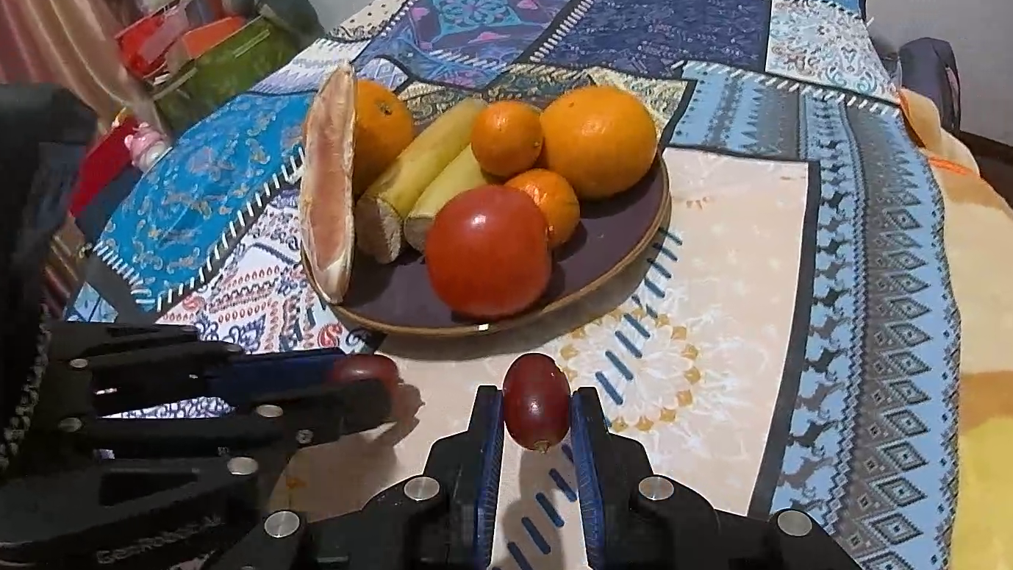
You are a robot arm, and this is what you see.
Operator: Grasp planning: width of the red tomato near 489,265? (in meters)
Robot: ~0.044 m.
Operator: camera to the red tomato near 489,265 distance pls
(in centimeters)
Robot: ~15.2 cm.
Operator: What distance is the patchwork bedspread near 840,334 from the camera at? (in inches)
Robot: ~6.1 in.
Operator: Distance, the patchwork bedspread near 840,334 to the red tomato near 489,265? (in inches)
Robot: ~5.7 in.
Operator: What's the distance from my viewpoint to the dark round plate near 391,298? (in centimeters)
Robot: ~19.7 cm.
